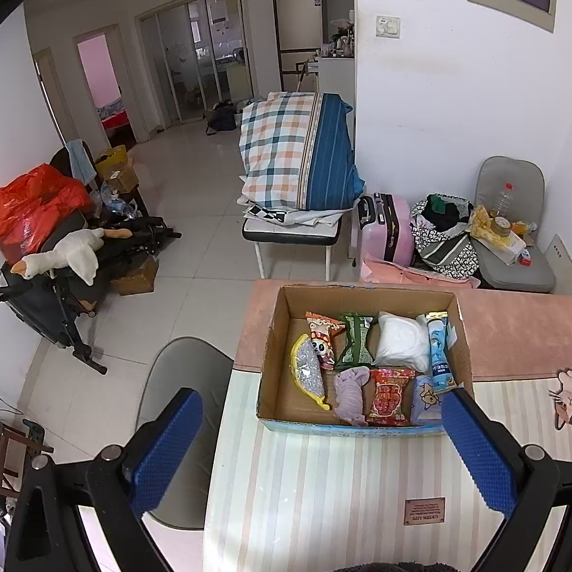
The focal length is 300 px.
In a horizontally flipped, selfie-style version of this photo, is the pink suitcase near (383, 213) on the left or right?
left
Want the red snack bag near (391, 383) farther from the image centre? Push it from which side, right or left?
left
